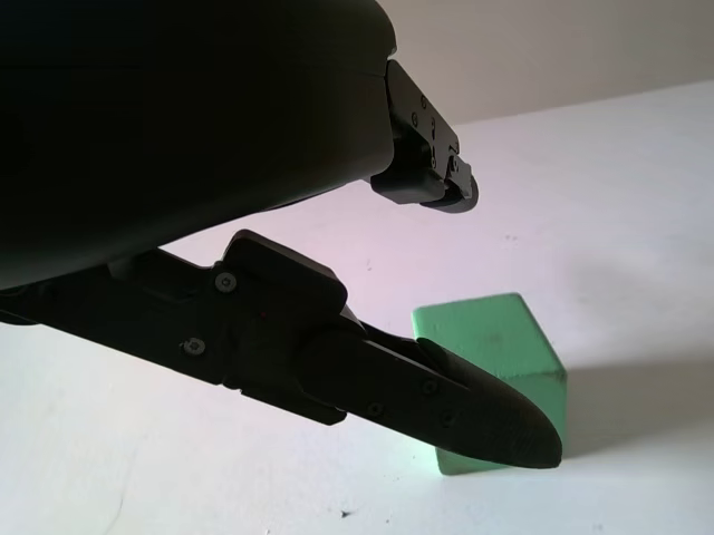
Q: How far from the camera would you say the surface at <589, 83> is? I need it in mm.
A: 454
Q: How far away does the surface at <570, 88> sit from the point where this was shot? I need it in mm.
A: 460
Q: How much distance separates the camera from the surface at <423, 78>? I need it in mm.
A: 480
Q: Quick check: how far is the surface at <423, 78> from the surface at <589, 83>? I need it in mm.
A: 173
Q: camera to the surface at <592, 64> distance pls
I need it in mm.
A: 444
